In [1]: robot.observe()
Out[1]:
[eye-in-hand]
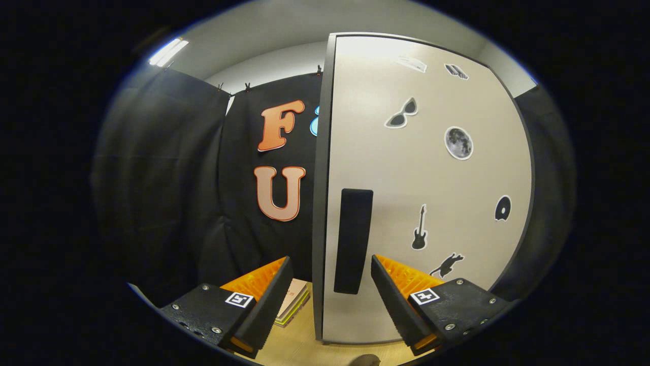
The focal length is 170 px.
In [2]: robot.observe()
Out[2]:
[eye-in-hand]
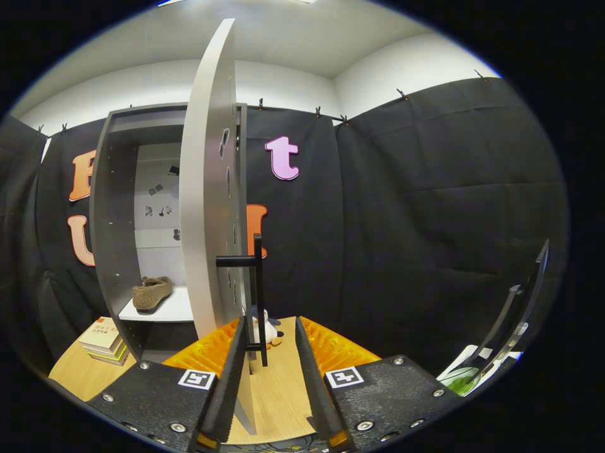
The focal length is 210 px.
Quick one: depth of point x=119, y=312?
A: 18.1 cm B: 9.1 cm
B
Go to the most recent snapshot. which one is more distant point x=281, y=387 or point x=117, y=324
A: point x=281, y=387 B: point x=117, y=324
A
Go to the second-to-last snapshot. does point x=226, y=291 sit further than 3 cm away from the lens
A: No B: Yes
B
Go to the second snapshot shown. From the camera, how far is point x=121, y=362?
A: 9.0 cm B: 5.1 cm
A
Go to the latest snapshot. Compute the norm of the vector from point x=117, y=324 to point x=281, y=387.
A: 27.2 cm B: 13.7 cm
B
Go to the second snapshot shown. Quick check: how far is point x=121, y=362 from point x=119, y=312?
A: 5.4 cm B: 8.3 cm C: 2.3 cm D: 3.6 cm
B
